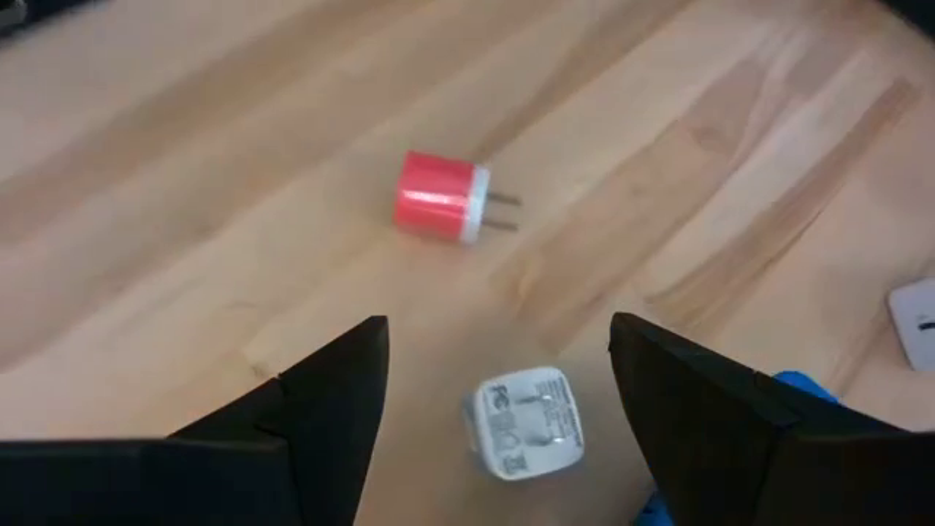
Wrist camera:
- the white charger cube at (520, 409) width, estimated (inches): 1.4
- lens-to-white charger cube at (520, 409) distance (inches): 6.0
